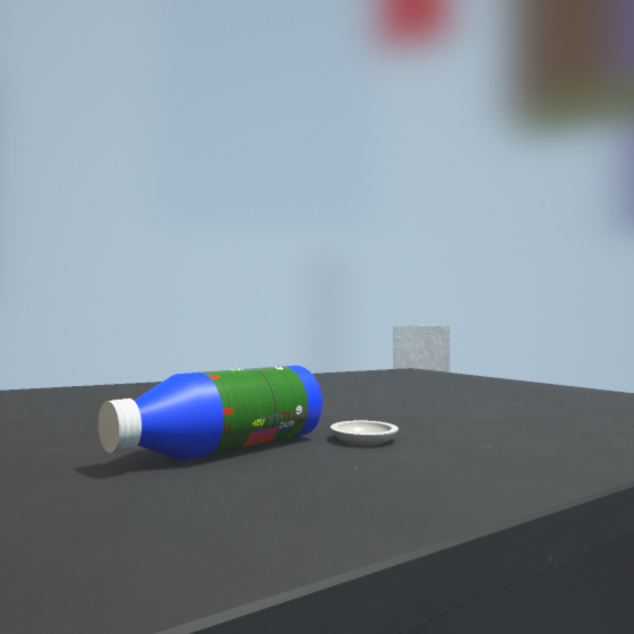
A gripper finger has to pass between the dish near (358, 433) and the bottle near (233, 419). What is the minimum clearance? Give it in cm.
1.0 cm
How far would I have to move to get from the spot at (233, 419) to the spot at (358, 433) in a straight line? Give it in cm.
9.5 cm
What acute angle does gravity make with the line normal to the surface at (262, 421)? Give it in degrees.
78 deg
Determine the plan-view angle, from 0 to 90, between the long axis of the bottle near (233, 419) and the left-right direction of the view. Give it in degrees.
45 deg
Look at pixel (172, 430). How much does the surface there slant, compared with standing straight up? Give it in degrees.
10 deg
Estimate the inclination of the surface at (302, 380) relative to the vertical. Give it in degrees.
41 deg
